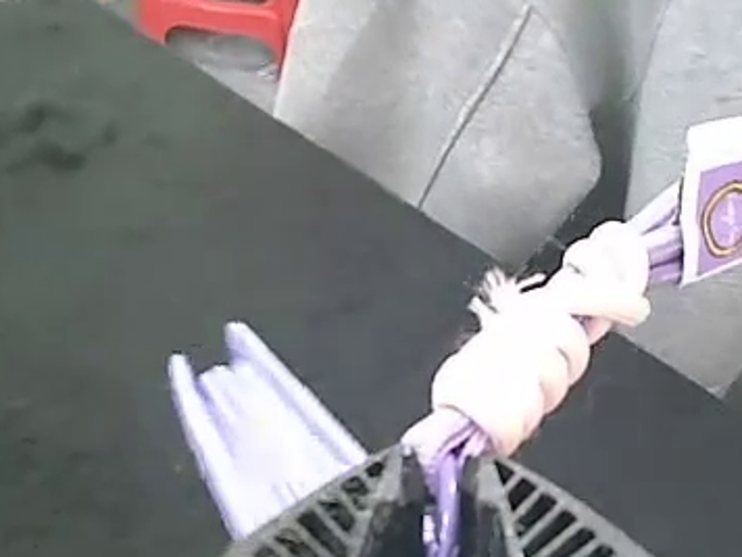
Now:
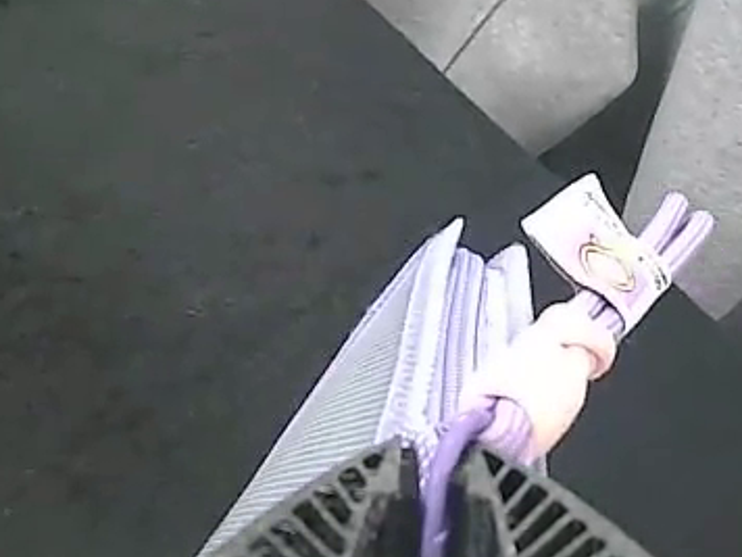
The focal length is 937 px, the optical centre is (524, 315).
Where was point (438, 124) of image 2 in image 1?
[414, 249]
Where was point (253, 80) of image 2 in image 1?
[234, 240]
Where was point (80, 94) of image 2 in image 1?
[73, 282]
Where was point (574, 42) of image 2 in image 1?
[533, 153]
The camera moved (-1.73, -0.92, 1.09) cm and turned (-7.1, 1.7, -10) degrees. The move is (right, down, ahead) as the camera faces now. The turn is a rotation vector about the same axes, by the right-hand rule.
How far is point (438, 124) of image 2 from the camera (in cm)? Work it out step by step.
Match in image 1: (414, 249)
Lens distortion: small
Without the rotation = (414, 249) rotated by (7.1, -1.7, 10) degrees = (407, 110)
Parallax in x = 407 - 438 = -31 px
Pixels from centre = 407 - 524 = -117 px
Depth = (focal length * move right - pixels from centre * move ahead) / parallax = (937 * (-1.73) - (-117) * 1.09) / (-31) = (-1621.01 - (-127.53)) / (-31) = -1493.48 / (-31) = 48.2 cm
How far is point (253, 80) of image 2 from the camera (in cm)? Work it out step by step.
Match in image 1: (234, 240)
Lens distortion: small
Without the rotation = (234, 240) rotated by (7.1, -1.7, 10) degrees = (225, 67)
Parallax in x = 225 - 253 = -28 px
Pixels from centre = 225 - 524 = -299 px
Depth = (focal length * move right - pixels from centre * move ahead) / parallax = (937 * (-1.73) - (-299) * 1.09) / (-28) = (-1621.01 - (-325.91)) / (-28) = -1295.1 / (-28) = 46.3 cm
